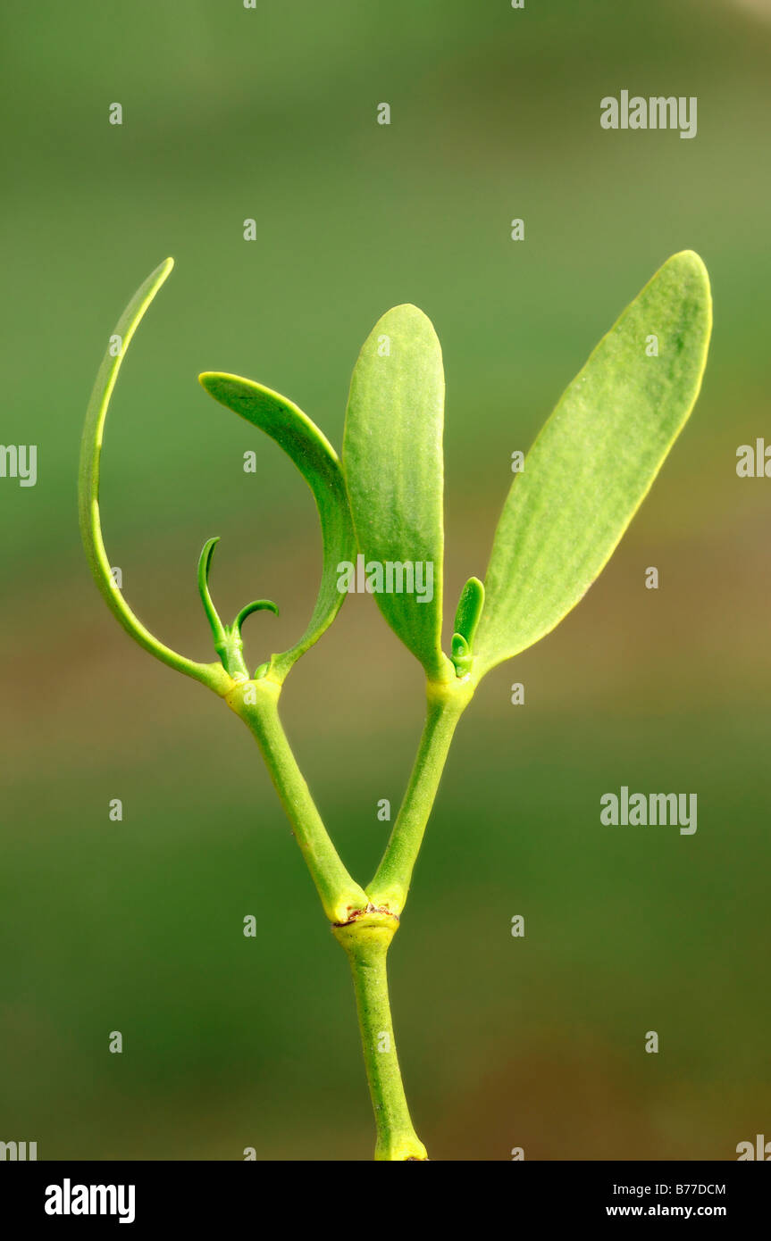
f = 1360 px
[INFO] larger by longest dimension, the green plant stem seen at (380, 1033) vs the broad oval leaf seen at (593, 459): the broad oval leaf
[INFO] the mistletoe sprig seen at (408, 530) end-to-end length: 4.3 in
[INFO] the narrow curved leaf seen at (93, 486) distance to camera: 5.8 in
[INFO] the mistletoe sprig seen at (408, 530) z distance from camera: 5.8 in
[INFO] the mistletoe sprig seen at (408, 530) span across: 2.3 in
[INFO] estimated width of the broad oval leaf seen at (593, 459): 0.6 in
